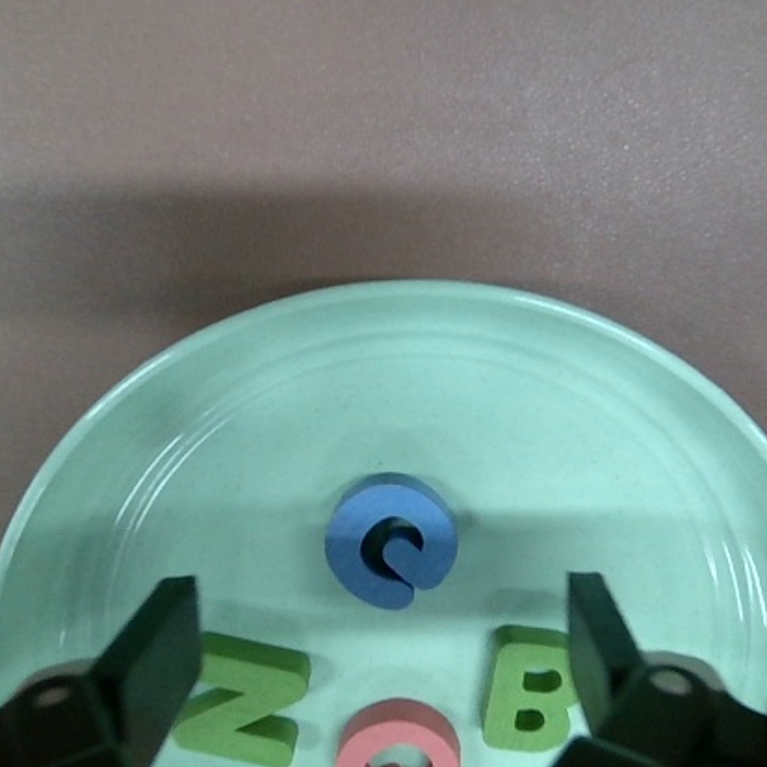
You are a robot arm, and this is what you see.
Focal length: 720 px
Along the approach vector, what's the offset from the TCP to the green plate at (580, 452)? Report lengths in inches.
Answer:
0.5 in.
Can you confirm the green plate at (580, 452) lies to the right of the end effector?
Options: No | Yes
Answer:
Yes
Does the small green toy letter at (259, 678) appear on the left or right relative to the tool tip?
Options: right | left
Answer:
left
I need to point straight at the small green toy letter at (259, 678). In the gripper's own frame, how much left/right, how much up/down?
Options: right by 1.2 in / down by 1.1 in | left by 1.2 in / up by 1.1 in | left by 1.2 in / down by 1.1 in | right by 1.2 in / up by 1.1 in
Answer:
left by 1.2 in / down by 1.1 in
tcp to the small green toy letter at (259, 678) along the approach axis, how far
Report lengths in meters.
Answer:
0.011 m.
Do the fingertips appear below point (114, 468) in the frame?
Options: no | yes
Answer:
yes
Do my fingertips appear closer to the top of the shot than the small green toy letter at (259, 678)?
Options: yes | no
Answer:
yes
